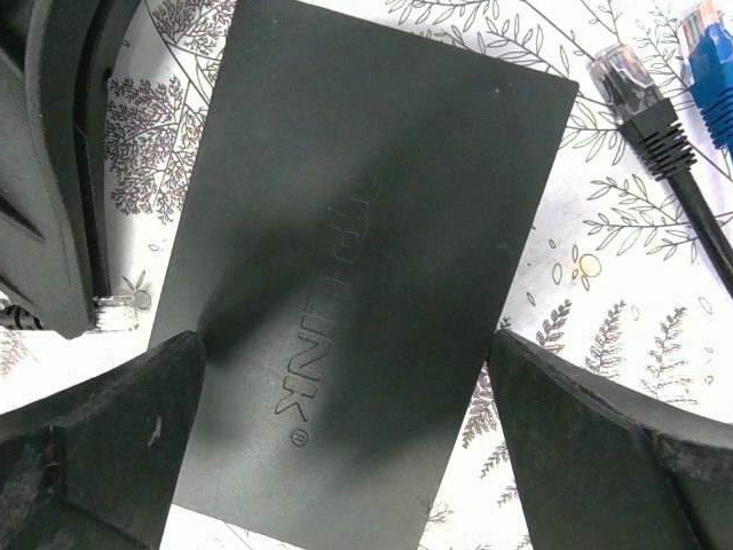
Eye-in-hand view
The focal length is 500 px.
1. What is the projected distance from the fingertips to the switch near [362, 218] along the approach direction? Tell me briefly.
Around 2.4 cm forward.
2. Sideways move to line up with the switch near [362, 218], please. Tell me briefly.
It's 0.5 cm right.
